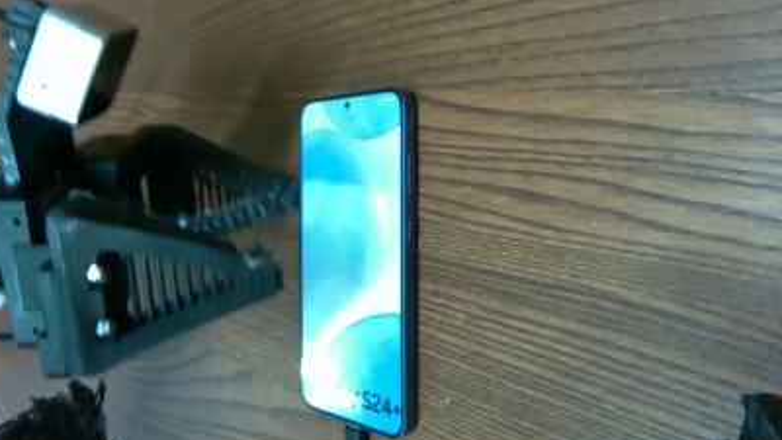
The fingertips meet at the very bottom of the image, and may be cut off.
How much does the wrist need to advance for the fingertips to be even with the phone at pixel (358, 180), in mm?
203 millimeters.
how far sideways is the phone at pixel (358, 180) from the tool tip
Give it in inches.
Left by 1.4 inches.
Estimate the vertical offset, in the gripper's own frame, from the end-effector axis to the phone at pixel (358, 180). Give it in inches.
Down by 1.9 inches.
